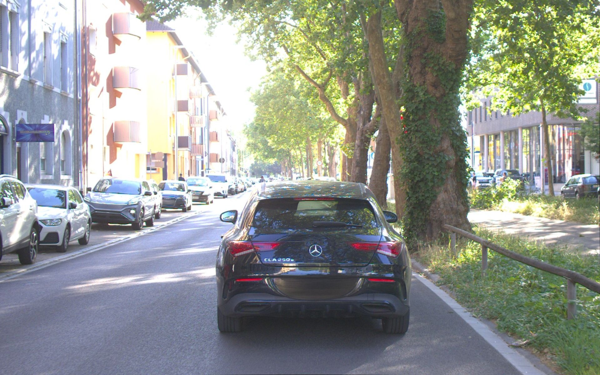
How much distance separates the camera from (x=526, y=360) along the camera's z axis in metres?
9.08

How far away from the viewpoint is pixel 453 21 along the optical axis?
1917 cm

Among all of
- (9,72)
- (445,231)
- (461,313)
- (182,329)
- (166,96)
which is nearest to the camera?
(182,329)

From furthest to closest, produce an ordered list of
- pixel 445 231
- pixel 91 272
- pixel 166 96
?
1. pixel 166 96
2. pixel 445 231
3. pixel 91 272

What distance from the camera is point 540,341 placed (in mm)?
9223

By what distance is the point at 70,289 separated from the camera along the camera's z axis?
14728 millimetres

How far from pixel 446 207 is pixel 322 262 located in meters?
10.8

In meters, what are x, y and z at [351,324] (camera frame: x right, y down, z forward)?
(0.45, 1.18, 9.09)

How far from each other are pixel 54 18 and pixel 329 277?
110 ft

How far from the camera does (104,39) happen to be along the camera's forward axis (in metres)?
50.3

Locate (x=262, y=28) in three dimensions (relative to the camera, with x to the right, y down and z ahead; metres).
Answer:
(-1.91, -8.22, 57.02)

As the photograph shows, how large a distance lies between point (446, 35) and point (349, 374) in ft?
38.6

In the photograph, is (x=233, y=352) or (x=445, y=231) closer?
(x=233, y=352)

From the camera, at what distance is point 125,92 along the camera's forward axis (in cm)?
5561

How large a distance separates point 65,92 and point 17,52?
6.93 metres

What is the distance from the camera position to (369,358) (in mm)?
8943

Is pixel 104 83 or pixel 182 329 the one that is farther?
pixel 104 83

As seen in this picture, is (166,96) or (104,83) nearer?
(104,83)

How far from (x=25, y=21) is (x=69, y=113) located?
6846 millimetres

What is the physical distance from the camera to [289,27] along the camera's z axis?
177ft

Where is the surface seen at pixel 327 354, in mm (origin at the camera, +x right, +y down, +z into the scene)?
(254, 1439, 9068)

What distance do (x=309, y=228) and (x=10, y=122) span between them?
27.2 meters

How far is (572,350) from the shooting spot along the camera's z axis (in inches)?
340
